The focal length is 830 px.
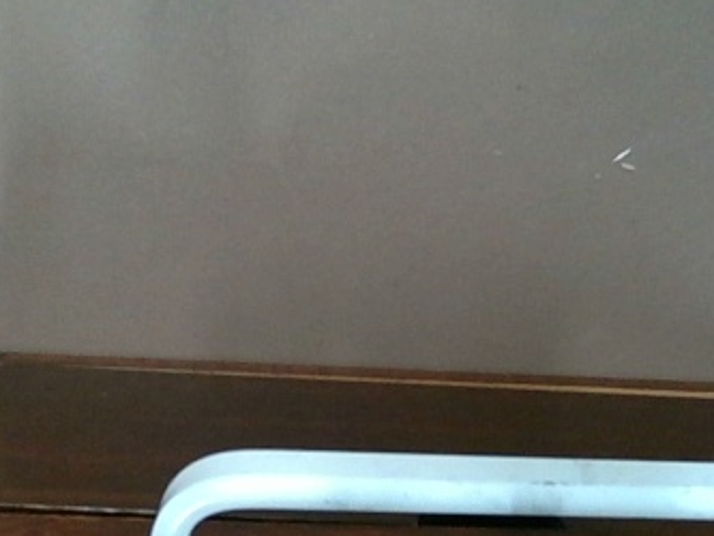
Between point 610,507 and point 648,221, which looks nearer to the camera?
point 610,507

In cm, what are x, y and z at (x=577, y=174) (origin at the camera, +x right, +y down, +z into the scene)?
(8.1, -3.4, 31.2)

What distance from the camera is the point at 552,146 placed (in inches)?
12.16

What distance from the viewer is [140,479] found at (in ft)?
0.745

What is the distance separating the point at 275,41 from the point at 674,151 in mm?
150

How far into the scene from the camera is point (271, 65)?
295 mm

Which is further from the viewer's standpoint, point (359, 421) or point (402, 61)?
point (402, 61)

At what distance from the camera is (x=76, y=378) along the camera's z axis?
0.968 ft

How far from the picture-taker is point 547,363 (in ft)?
1.077

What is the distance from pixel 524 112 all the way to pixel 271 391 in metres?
0.135

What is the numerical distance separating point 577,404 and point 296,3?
0.173m

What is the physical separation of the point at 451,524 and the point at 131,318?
15.8 cm

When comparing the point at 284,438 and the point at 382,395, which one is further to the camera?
the point at 382,395

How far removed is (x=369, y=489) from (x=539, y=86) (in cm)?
18.7

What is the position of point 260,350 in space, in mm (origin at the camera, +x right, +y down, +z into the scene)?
(-37, 32, 319)

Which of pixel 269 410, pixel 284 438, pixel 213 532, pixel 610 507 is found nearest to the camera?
pixel 610 507

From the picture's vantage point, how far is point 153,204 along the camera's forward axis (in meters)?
0.303

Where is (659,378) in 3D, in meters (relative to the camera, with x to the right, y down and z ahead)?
(0.120, 0.044, 0.334)

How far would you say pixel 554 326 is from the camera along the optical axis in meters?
0.325

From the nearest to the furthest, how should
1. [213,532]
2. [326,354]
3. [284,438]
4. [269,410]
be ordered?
[213,532], [284,438], [269,410], [326,354]

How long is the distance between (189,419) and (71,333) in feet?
0.241

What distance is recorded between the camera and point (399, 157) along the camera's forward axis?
12.03 inches

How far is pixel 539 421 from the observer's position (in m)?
0.284
